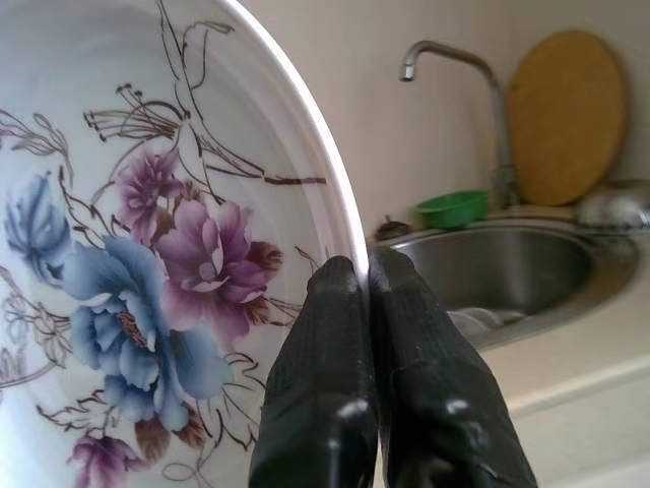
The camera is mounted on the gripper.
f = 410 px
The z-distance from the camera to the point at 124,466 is 150 millimetres.
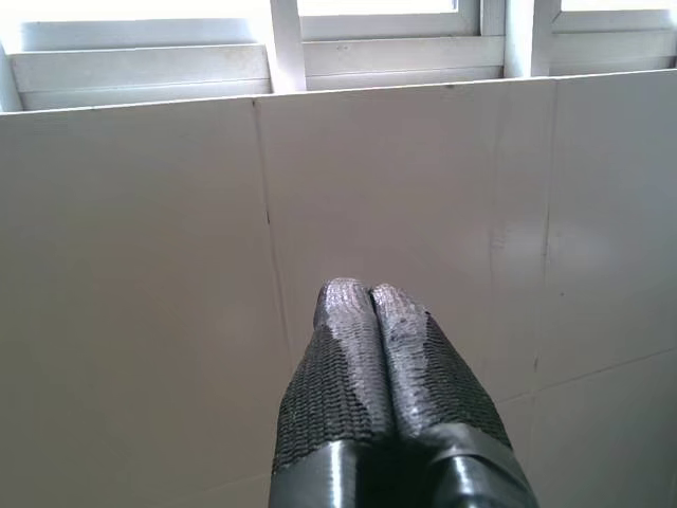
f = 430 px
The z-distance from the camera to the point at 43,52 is 249 millimetres.
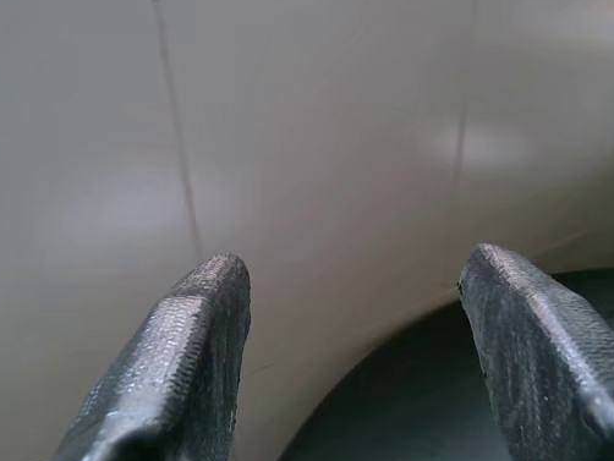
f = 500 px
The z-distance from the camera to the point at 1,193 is 212 millimetres.
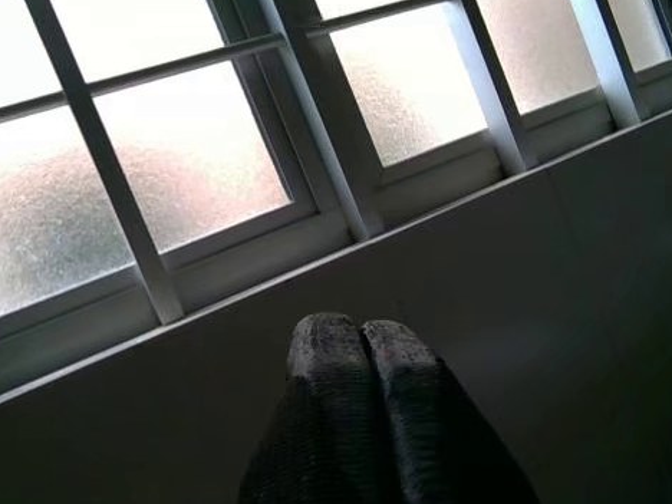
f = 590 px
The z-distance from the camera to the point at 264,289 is 422 millimetres.
